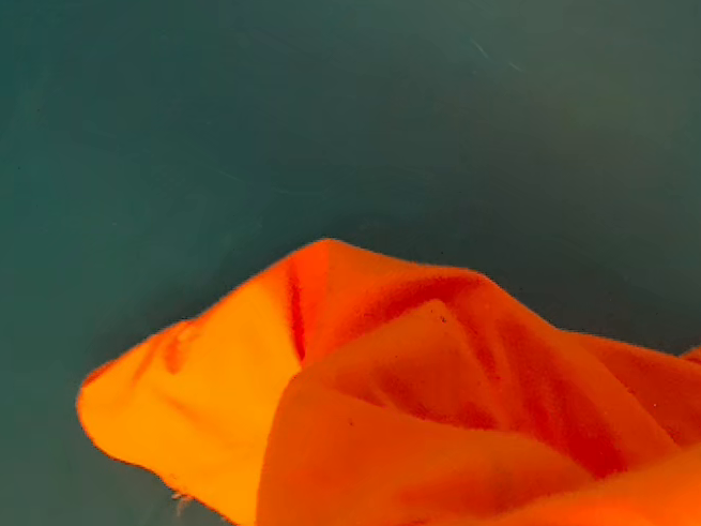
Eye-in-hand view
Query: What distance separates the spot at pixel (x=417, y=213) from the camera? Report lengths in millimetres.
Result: About 337 millimetres
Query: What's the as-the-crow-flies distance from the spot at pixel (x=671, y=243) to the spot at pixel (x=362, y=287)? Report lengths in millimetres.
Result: About 154 millimetres
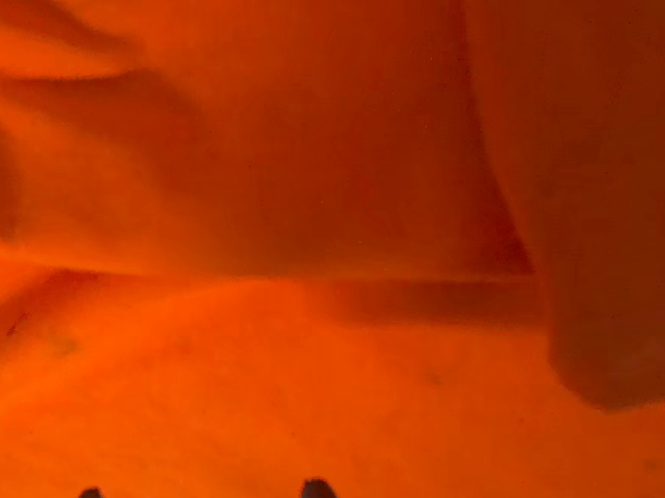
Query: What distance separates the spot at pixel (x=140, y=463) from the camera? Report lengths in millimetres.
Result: About 143 millimetres
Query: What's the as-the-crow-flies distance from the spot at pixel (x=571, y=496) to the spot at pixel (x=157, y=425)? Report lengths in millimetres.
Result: About 98 millimetres
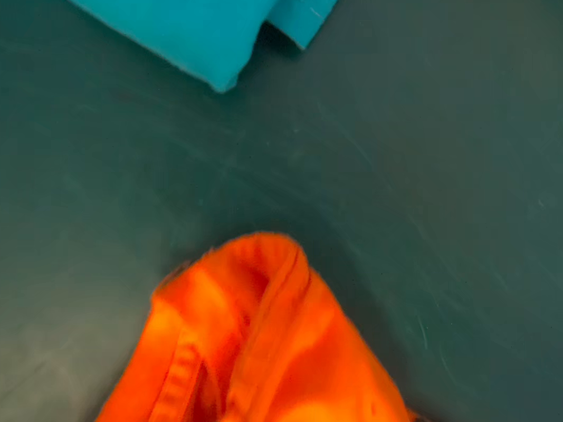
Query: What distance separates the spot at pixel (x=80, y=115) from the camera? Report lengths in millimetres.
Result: About 140 millimetres
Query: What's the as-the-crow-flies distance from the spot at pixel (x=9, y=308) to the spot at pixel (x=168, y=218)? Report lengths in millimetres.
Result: About 66 millimetres
